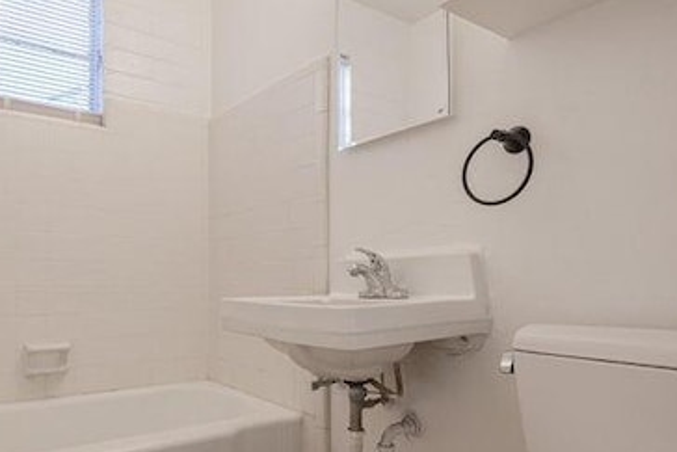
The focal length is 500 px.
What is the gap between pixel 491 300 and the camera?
1.38m

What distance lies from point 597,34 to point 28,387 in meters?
2.20

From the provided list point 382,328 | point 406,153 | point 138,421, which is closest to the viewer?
point 382,328

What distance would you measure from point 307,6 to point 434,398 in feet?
5.01

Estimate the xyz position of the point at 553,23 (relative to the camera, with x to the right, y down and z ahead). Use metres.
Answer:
(0.49, -0.47, 1.34)

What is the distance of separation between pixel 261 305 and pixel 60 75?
1589mm

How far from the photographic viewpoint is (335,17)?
1899 millimetres

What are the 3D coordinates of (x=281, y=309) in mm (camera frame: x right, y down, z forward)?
(-146, 208, 1193)

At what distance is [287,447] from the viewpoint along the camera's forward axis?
5.91 ft

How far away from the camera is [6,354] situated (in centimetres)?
176

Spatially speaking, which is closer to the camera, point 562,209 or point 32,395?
point 562,209

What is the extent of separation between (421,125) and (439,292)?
1.66ft

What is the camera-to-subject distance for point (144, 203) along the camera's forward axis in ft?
7.34

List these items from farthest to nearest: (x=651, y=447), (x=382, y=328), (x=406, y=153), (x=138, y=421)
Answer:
(x=138, y=421) → (x=406, y=153) → (x=382, y=328) → (x=651, y=447)

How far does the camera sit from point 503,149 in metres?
1.39

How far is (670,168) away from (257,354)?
1535 mm

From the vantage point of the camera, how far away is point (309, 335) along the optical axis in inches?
44.3

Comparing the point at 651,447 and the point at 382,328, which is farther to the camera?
the point at 382,328

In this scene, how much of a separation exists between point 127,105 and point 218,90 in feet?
1.53

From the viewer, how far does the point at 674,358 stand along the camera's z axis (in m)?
0.88

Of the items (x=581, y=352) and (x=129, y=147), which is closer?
(x=581, y=352)

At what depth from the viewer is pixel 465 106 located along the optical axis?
1.49 metres

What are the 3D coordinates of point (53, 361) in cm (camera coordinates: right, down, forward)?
(-119, 57, 185)
